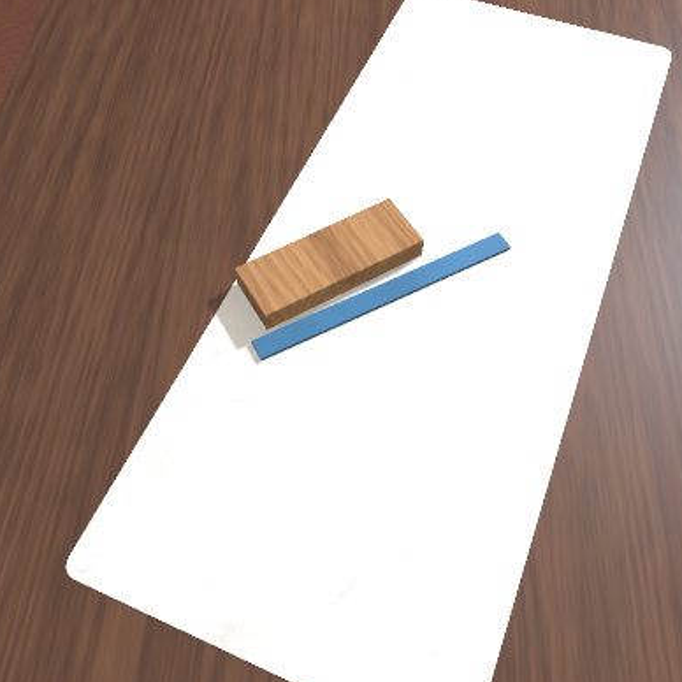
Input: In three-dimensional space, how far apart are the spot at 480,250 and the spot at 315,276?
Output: about 0.145 meters
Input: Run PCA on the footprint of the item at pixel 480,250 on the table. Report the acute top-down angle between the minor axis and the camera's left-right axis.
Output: about 61°
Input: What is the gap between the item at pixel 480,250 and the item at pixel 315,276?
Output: about 0.005 meters
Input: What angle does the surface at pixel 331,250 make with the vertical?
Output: about 90°
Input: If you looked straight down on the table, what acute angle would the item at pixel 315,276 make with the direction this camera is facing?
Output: about 59°
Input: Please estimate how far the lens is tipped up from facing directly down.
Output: about 31°
